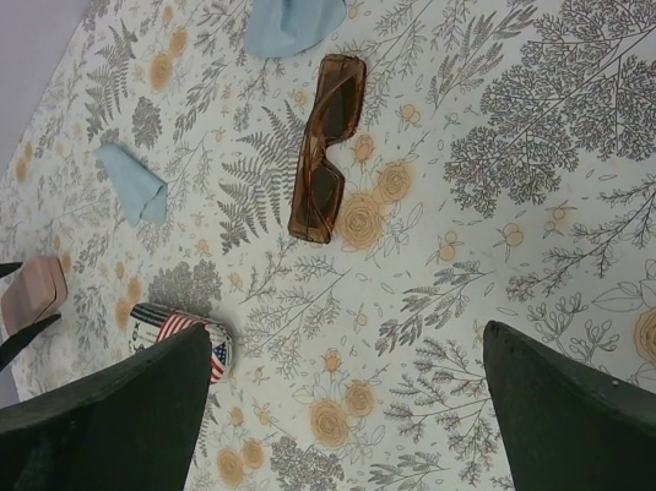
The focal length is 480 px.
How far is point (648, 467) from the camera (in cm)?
6.7
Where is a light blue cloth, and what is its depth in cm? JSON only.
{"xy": [298, 9], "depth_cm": 38.9}
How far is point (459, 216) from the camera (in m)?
0.328
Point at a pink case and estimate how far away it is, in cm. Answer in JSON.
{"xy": [36, 294], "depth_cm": 66.4}
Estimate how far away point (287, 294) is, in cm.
42.4
